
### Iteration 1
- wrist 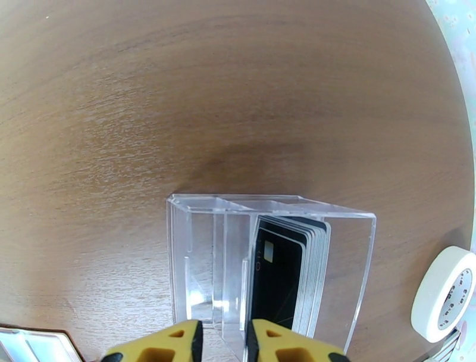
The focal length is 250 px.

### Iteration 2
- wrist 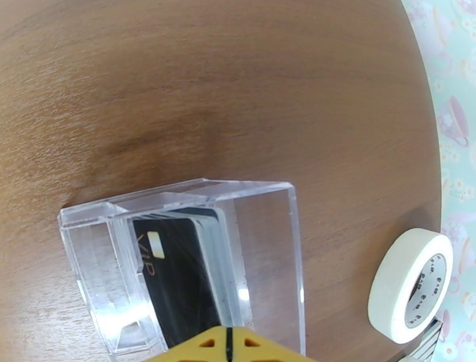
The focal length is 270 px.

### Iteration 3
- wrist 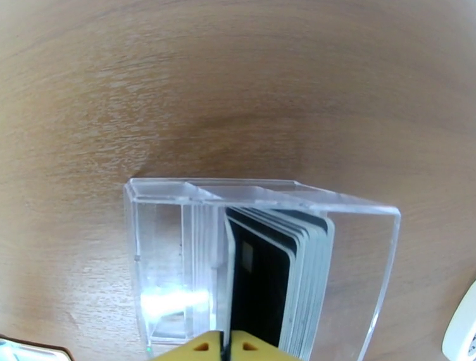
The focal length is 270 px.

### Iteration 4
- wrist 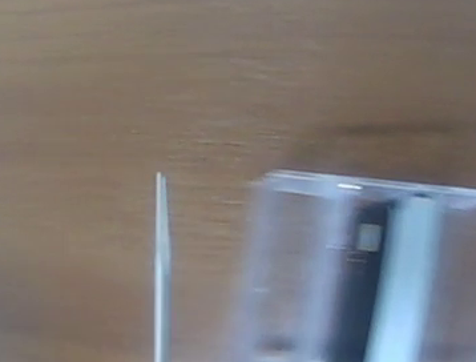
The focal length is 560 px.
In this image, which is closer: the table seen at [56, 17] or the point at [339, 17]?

the point at [339, 17]

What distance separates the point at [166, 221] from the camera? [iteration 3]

about 0.138 m

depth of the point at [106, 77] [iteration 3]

about 0.128 m

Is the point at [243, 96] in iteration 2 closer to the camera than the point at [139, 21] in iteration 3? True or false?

false

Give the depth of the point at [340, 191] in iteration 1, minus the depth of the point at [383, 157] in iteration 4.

-0.092 m

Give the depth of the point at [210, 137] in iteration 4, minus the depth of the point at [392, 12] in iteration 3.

0.156 m

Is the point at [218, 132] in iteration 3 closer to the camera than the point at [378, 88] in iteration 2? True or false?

true

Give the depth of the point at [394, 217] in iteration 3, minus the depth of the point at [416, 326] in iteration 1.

-0.046 m

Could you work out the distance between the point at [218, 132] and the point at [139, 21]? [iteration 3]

about 0.085 m

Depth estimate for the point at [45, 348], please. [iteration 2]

about 0.127 m

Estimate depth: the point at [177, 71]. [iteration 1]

about 0.158 m

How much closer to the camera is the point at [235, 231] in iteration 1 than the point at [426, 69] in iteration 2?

0.109 m

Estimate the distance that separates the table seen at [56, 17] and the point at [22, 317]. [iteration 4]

about 0.188 m

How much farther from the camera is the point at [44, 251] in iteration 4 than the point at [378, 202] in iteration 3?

0.160 m

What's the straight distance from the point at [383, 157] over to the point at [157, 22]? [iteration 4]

about 0.150 m

